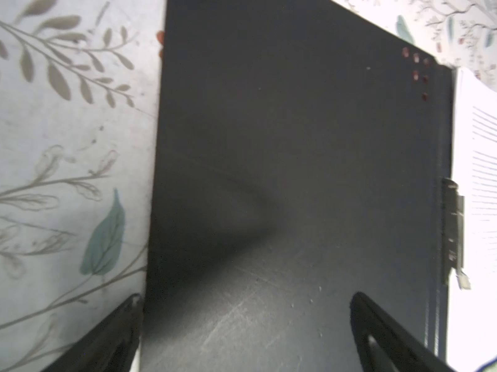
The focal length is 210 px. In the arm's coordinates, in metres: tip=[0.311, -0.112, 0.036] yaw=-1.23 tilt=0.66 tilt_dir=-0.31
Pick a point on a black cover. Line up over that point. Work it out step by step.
Black cover: pixel (287, 161)
Where the gripper would land: (229, 289)
Gap right in the image ≈ 0.036 m
Gap up in the image ≈ 0.067 m
Image right, in the arm's axes = (cos(yaw), sin(yaw)) = (cos(-1.23), sin(-1.23)) = (0.334, -0.942)
Image up, in the arm's axes = (-sin(yaw), cos(yaw)) = (0.942, 0.334)
Move = gap right × image right + gap up × image up = 0.036 × (0.334, -0.942) + 0.067 × (0.942, 0.334) = (0.075, -0.012) m
Goal = tip + move = (0.311, -0.112) + (0.075, -0.012) = (0.386, -0.124) m
Distance to move = √(0.075² + (-0.012)²) = 0.076 m
Lined up before moving (within 0.02 m)? 0.076 ≥ 0.02, so no
